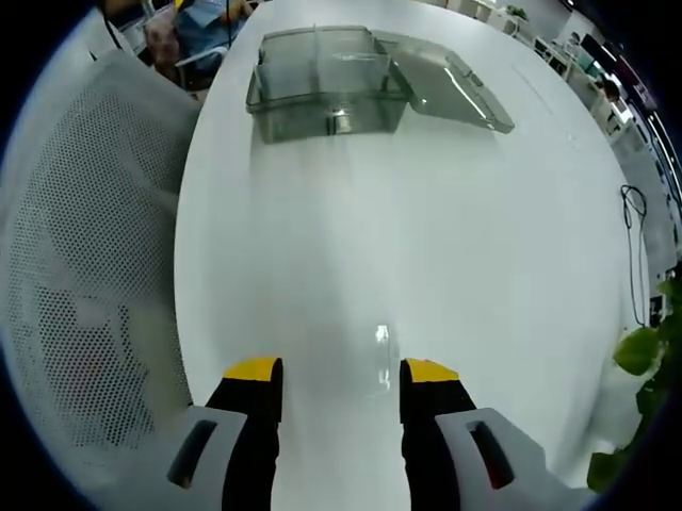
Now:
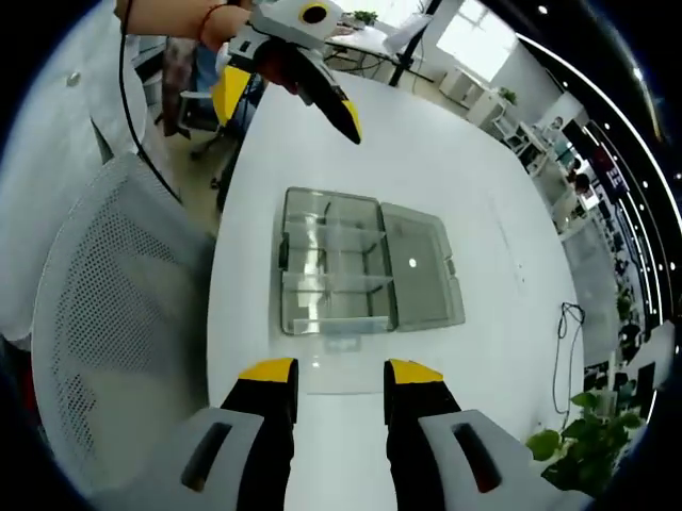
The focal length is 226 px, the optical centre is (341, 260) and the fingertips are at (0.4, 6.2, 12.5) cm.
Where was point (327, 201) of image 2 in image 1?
[311, 40]
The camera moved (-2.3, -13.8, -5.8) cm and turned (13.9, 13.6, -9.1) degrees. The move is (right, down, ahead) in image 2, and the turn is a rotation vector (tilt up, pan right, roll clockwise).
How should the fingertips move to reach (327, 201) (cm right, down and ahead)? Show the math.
Match in image 1: (311, 40)
Lens distortion: too large to triangulate
Depth by eye ≈ 26.3 cm
Right of the camera ≈ -1.7 cm
Down from the camera ≈ -7.1 cm
Offset = (right, down, depth) − fingertips = (-1.7, -7.1, 26.3) − (0.4, 6.2, 12.5) = (-2.1, -13.3, 13.8) cm
Between the fingers? no
